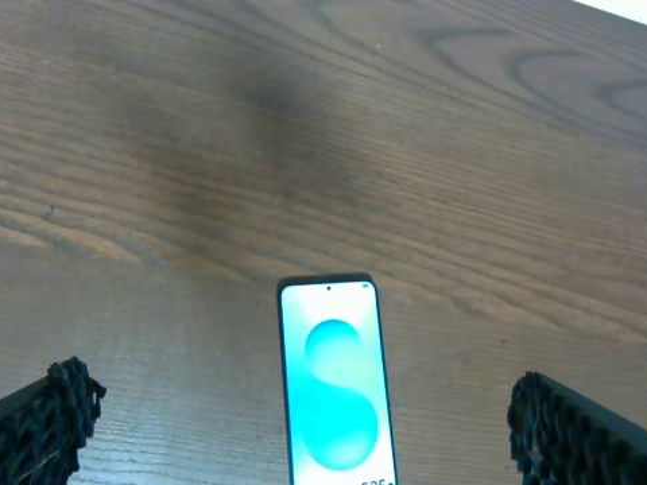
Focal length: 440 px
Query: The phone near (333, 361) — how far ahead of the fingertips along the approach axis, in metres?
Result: About 0.172 m.
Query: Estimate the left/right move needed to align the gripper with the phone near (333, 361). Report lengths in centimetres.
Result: 2.2 cm to the right.
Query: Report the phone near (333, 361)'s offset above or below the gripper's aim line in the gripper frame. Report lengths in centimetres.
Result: 14.1 cm down.
